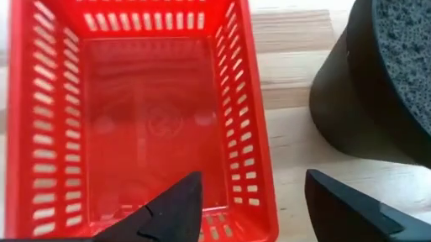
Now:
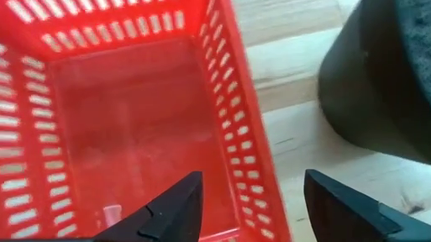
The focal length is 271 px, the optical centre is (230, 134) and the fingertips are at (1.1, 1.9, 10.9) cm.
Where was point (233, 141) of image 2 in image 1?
[234, 132]
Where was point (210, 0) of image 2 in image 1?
[230, 6]
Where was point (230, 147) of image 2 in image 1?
[230, 136]
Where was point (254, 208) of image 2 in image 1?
[246, 189]
